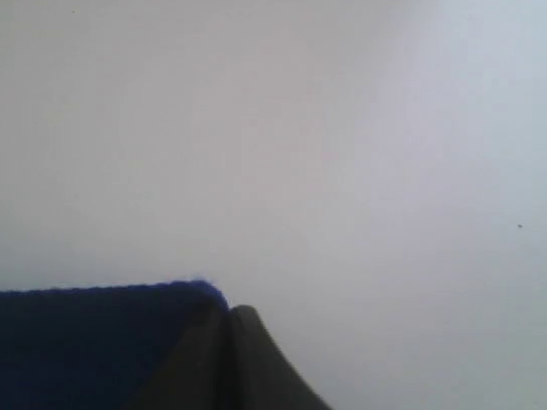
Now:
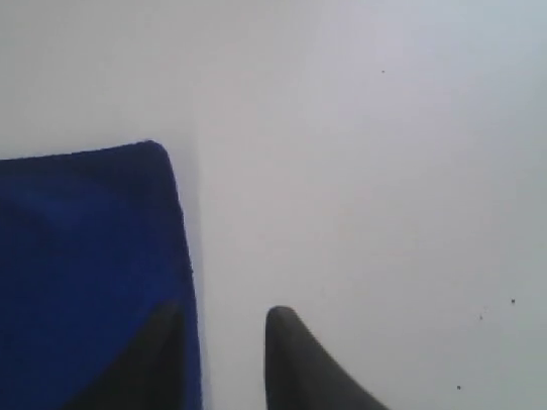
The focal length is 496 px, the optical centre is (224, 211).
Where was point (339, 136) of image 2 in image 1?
[470, 301]
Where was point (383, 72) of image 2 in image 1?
[527, 216]
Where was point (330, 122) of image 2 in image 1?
[456, 278]
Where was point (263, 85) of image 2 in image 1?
[358, 210]
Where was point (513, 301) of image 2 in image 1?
out of view
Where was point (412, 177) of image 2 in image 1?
out of view
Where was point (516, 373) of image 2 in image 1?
out of view
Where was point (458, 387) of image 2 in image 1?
out of view
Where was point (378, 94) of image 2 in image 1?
[524, 246]
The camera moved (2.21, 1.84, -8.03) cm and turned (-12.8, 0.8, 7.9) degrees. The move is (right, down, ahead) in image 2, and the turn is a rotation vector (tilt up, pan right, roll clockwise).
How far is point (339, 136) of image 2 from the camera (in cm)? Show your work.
Same point in image 1: (470, 301)
Lens distortion: small
With the camera's turn undone = (470, 301) rotated by (12.8, -0.8, -7.9) degrees = (462, 156)
Shift in x = 462 - 339 = 123 px
Pixels from centre = 462 - 224 = 238 px
Depth = (focal length · move right - pixels from centre · move ahead) / shift = (496 · 2.21 - 238 · (-8.03)) / 123 = (1096.16 - (-1911.14)) / 123 = 3007.3 / 123 = 24.4 cm
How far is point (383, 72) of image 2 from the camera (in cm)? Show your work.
Same point in image 1: (527, 216)
Lens distortion: small
With the camera's turn undone = (527, 216) rotated by (12.8, -0.8, -7.9) degrees = (517, 61)
Shift in x = 517 - 383 = 134 px
Pixels from centre = 517 - 224 = 293 px
Depth = (focal length · move right - pixels from centre · move ahead) / shift = (496 · 2.21 - 293 · (-8.03)) / 134 = (1096.16 - (-2352.79)) / 134 = 3448.95 / 134 = 25.7 cm
